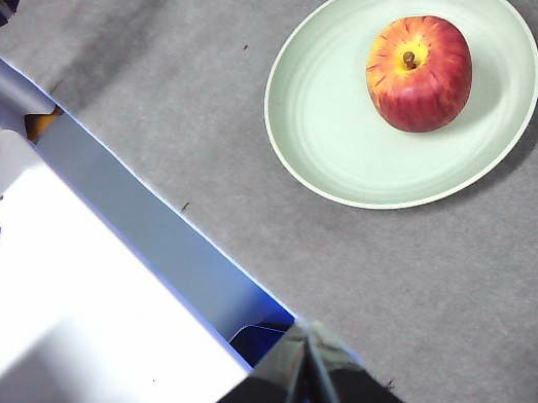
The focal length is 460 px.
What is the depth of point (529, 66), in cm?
32.0
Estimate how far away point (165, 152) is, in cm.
41.2
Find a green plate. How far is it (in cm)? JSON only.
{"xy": [330, 135], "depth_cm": 36.8}
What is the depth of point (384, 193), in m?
0.336
